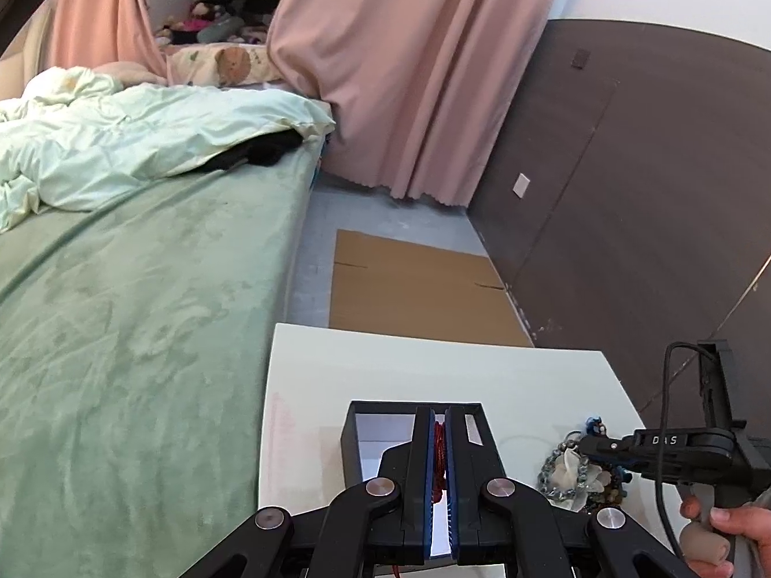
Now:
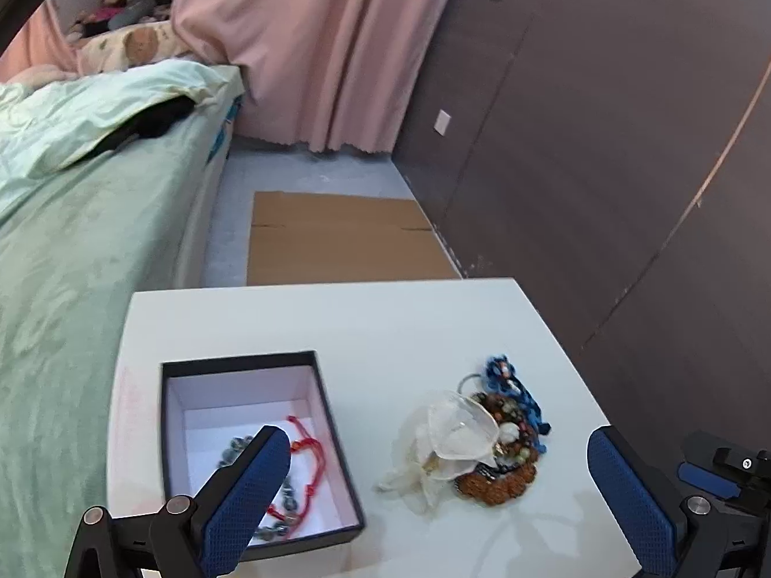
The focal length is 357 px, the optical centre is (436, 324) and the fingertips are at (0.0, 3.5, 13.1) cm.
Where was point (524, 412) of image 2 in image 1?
[614, 464]
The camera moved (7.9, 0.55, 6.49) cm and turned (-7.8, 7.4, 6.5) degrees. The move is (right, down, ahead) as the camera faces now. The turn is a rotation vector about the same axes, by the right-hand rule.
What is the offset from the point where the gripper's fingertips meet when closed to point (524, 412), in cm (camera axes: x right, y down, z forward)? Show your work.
In image 1: (614, 464)
Lens distortion: too large to triangulate
Estimated depth ≈ 28.5 cm
Right of the camera ≈ 7.4 cm
Down from the camera ≈ 7.4 cm
From the fingertips = (right, down, depth) - fingertips = (7.4, 7.4, 28.5) - (0.0, 3.5, 13.1) = (7.4, 3.9, 15.4) cm
Between the fingers? no
